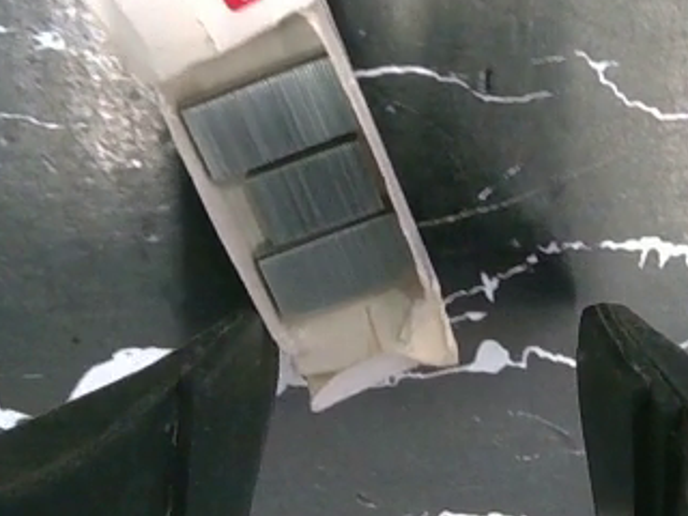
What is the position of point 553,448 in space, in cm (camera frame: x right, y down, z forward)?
(4.3, 3.9, 16.9)

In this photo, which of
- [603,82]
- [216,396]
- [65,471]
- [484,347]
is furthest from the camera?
[484,347]

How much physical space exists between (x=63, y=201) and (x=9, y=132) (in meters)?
0.01

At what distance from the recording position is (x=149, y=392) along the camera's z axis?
10.1 cm

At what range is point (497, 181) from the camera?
5.78 inches

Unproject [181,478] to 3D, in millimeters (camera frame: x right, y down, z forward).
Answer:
(-18, 25, 101)

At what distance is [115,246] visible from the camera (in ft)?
0.50

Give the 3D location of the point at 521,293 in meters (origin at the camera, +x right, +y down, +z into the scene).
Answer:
(0.033, 0.007, 0.156)

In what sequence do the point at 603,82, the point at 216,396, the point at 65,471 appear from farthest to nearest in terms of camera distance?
1. the point at 603,82
2. the point at 216,396
3. the point at 65,471

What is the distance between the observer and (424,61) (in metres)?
0.14

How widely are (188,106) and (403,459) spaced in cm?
8.0

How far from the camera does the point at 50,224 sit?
150 millimetres

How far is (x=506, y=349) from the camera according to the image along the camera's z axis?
160mm

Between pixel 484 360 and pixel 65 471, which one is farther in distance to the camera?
pixel 484 360

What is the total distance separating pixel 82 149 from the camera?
14.5cm

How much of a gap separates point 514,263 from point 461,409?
32 millimetres

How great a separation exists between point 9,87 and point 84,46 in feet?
0.04

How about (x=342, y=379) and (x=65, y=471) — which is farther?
(x=342, y=379)

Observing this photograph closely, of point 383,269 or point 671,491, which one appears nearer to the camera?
point 671,491

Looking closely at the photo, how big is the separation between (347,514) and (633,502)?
84 mm

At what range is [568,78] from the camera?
0.14 m

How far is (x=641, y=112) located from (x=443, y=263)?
0.04 m

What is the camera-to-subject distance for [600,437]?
0.402 feet
